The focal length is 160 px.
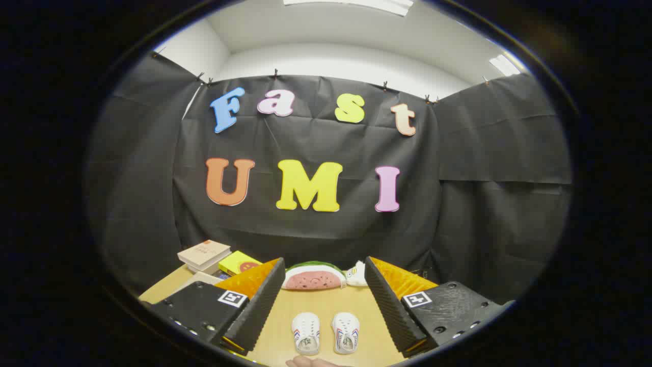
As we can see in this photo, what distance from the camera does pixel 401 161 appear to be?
0.96 metres

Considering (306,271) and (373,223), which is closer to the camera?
(306,271)

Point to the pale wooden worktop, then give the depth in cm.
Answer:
(367, 306), 45.7 cm

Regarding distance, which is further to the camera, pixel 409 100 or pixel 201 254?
pixel 409 100

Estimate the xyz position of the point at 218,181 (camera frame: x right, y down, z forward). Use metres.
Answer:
(-0.665, -0.042, 0.811)

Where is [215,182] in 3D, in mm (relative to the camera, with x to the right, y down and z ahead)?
(-687, -32, 805)

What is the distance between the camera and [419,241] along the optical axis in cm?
93.5

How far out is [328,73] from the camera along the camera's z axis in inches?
36.75

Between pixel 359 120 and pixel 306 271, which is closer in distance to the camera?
pixel 306 271

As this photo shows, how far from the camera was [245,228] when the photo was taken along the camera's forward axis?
2.647ft

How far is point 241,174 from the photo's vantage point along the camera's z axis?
84.0cm

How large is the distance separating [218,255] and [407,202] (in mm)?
1106

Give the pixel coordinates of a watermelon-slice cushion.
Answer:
(313, 276)

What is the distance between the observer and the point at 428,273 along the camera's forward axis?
869mm

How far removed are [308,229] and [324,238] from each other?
0.342ft

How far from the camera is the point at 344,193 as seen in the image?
2.973ft

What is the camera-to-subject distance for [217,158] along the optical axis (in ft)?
2.69

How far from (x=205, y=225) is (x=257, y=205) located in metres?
0.40

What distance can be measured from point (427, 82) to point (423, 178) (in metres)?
1.11
